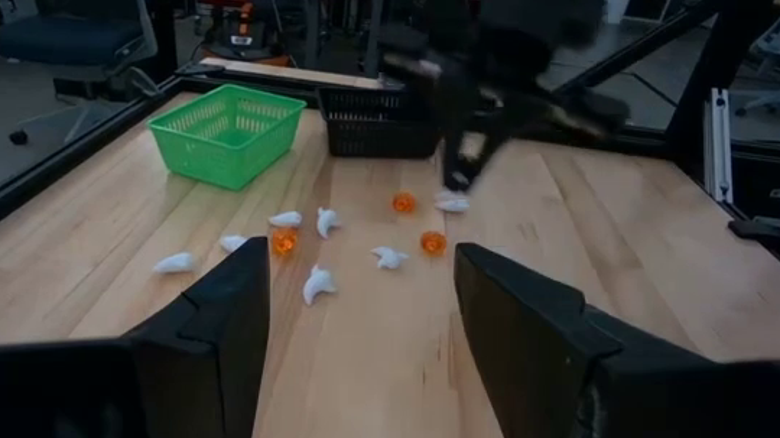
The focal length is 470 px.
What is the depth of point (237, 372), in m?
0.076
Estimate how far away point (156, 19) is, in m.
2.560
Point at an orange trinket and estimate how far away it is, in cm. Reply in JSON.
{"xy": [434, 242], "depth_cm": 42.7}
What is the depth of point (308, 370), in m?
0.301
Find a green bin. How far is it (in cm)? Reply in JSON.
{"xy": [234, 132], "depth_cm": 59.2}
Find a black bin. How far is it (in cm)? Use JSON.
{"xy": [382, 126], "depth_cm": 54.4}
